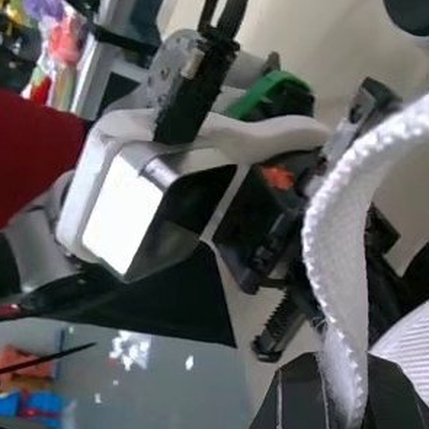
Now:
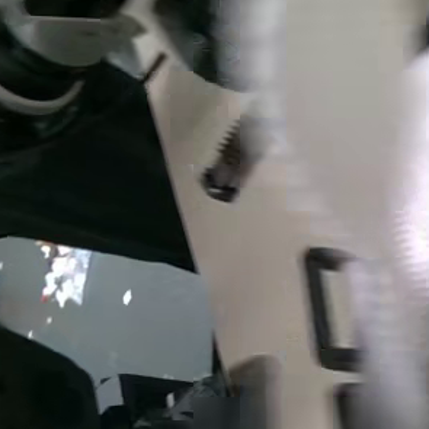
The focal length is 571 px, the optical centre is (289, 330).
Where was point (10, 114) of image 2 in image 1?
[94, 267]
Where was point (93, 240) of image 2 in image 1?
[160, 329]
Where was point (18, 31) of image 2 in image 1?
hidden
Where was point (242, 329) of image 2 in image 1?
out of view
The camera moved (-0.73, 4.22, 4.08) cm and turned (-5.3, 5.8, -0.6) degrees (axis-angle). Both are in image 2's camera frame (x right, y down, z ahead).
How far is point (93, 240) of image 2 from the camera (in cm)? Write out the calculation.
In image 1: (160, 329)
Lens distortion: small
With the camera's turn undone = (160, 329) rotated by (5.3, -5.8, 0.6) degrees = (97, 273)
Parallax in y = 273 - 240 = 33 px
Pixels from centre = 273 - 330 = -57 px
Depth = (focal length × move down - pixels from centre × move ahead) / parallax = (571 × 4.22 - (-57) × 4.08) / 33 = (2409.62 - (-232.56)) / 33 = 2642.18 / 33 = 80.1 cm
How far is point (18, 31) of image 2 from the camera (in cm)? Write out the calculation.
In image 1: hidden, so can't triangulate
Depth ≈ 24.0 cm
